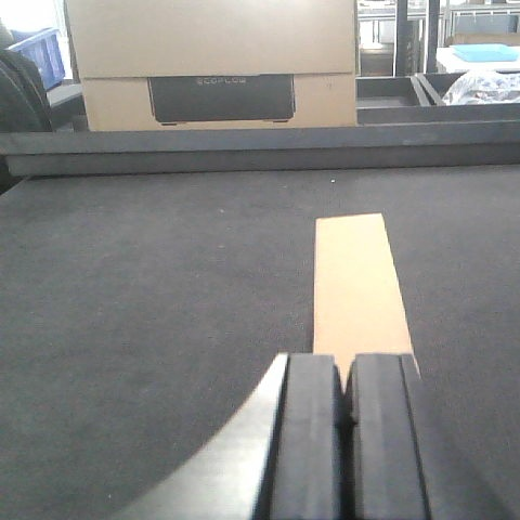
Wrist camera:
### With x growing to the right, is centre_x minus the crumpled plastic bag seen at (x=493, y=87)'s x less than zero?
yes

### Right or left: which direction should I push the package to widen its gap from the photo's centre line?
right

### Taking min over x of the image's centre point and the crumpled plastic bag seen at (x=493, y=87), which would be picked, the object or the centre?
the centre

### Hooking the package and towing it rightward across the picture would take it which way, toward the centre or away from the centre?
away from the centre

